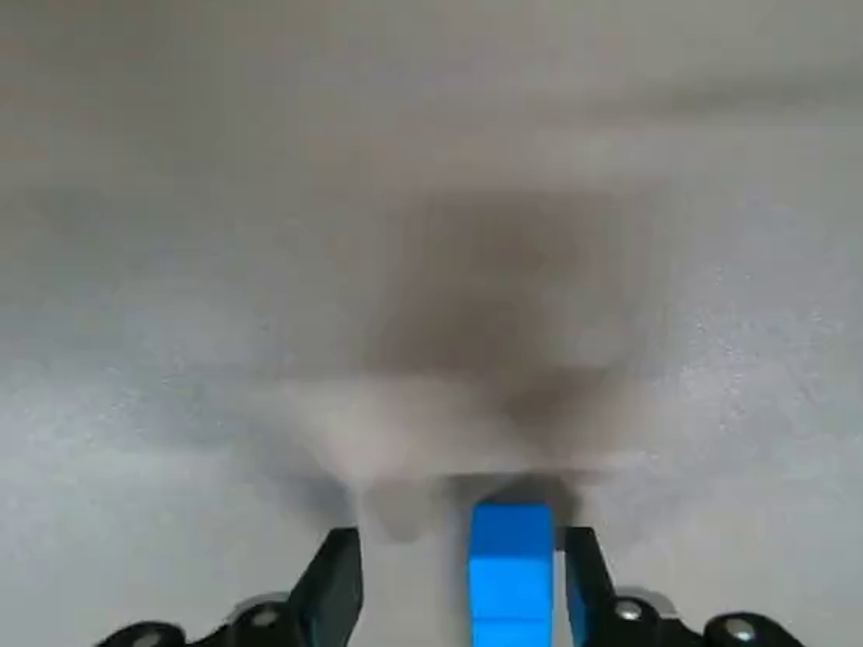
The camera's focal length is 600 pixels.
Give me the width of the blue cube at pixel (512, 559), please. Reply in plain English. 1.8cm
